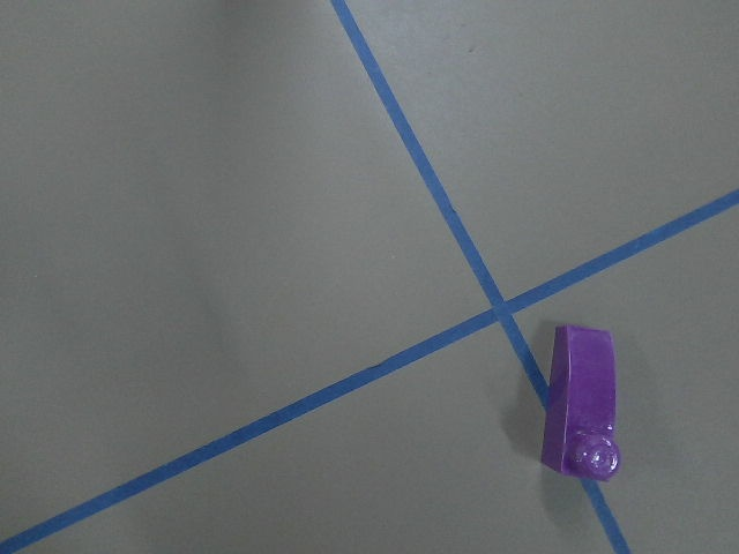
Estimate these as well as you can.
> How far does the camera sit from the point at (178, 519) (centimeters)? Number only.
36.3
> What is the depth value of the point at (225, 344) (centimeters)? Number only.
37.9
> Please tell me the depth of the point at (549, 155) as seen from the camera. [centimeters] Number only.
39.4
